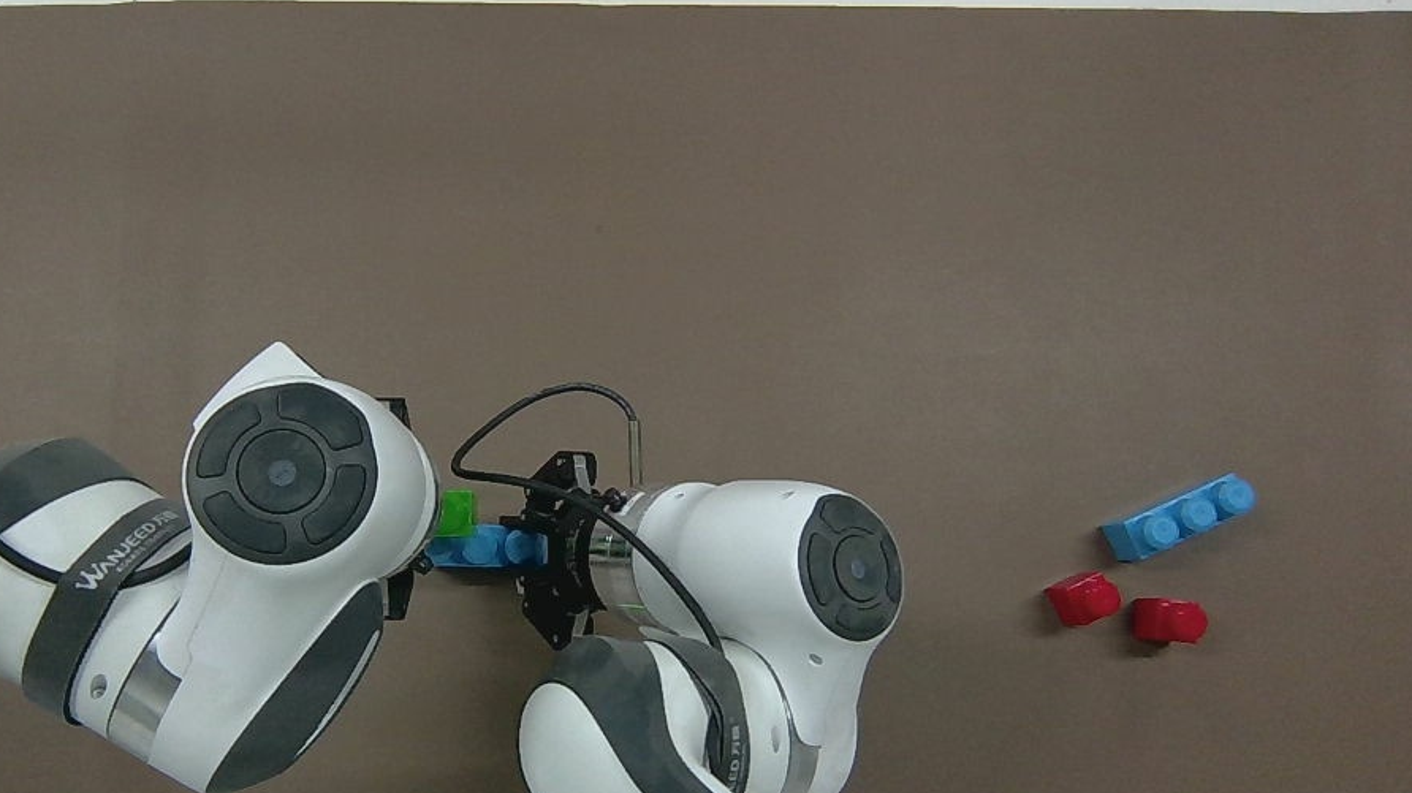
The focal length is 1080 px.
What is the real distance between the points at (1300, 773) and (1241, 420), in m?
0.28
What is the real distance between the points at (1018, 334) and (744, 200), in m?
0.25
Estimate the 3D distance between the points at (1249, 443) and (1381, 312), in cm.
16.3
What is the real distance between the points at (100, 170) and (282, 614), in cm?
62.4
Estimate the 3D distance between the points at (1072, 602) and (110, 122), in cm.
85.4
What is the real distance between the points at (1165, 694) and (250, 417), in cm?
74.7
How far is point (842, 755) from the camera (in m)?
0.55
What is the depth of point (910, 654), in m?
0.84
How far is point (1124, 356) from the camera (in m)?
0.87
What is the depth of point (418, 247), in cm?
87.8
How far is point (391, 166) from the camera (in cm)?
88.6
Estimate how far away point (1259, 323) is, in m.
0.88
